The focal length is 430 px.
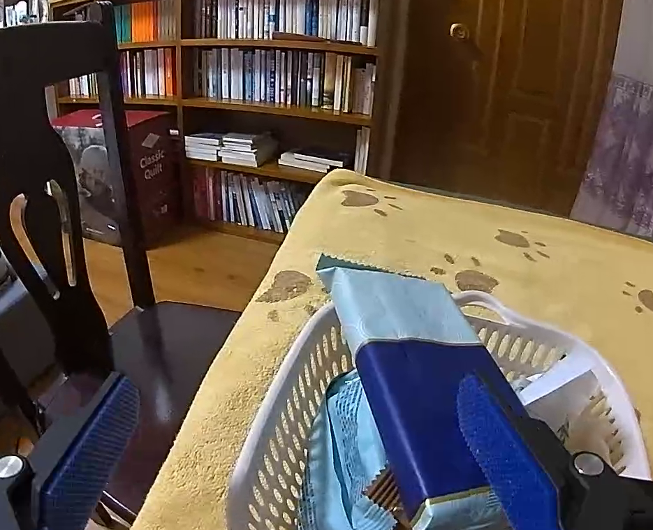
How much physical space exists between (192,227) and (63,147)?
4.651ft

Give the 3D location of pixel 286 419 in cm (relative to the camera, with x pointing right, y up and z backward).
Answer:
(-1.5, -6.0, -15.8)

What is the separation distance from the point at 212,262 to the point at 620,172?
62.28 inches

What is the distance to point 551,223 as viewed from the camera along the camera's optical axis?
47.6 centimetres

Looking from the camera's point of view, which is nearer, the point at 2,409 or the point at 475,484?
the point at 475,484

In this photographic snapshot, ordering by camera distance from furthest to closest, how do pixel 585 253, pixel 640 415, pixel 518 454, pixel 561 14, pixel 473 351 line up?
pixel 561 14, pixel 585 253, pixel 640 415, pixel 473 351, pixel 518 454

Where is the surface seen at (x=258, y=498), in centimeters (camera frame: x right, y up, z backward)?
(-2.2, -8.0, -13.0)

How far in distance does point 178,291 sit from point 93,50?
3.651ft

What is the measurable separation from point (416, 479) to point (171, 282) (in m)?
1.595

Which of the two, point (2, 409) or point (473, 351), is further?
point (2, 409)

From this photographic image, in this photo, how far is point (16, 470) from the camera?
60 mm

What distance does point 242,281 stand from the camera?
161.6 centimetres

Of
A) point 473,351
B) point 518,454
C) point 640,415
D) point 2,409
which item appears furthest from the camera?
point 2,409

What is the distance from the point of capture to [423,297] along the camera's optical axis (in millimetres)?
167

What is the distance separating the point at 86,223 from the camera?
1.718 meters

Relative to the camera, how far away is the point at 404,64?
1.554 metres

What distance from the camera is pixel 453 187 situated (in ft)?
5.748

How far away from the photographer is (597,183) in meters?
1.315

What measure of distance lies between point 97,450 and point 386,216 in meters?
0.363

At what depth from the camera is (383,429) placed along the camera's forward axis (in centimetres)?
11.8

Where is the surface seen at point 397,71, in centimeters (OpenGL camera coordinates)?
(28.7, 75.8, -156.1)

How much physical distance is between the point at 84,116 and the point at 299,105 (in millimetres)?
962

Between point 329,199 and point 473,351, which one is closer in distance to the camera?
point 473,351
